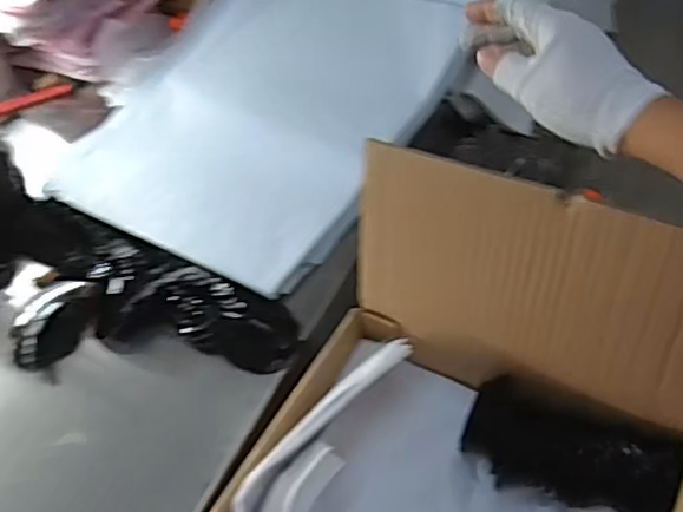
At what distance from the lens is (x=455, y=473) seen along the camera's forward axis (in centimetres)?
50.1

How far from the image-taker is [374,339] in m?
0.560

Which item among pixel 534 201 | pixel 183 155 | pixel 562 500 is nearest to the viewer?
pixel 534 201

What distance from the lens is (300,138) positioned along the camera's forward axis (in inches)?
28.27

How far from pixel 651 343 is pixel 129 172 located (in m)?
0.536

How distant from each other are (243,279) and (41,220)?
0.256m

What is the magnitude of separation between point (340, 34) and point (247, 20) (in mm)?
118

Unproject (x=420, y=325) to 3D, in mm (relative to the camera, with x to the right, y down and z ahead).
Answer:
(66, 54, 521)

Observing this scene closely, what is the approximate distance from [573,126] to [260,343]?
1.056 feet

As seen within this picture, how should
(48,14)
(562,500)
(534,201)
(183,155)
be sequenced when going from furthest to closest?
1. (48,14)
2. (183,155)
3. (562,500)
4. (534,201)

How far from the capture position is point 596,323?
428 millimetres

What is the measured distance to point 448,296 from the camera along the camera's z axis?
482 millimetres

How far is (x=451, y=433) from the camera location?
1.698 ft

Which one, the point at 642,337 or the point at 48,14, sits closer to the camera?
the point at 642,337

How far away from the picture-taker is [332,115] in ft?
2.373

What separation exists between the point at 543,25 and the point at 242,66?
1.541ft

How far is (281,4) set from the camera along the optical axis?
826 mm

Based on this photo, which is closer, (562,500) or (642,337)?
(642,337)

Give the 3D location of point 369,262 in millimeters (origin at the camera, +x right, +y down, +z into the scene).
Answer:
(26, 5, 511)

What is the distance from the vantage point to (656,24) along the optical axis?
4.251 ft

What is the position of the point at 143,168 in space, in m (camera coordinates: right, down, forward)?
(-0.189, -0.087, 0.731)

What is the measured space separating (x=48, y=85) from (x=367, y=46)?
0.398 m
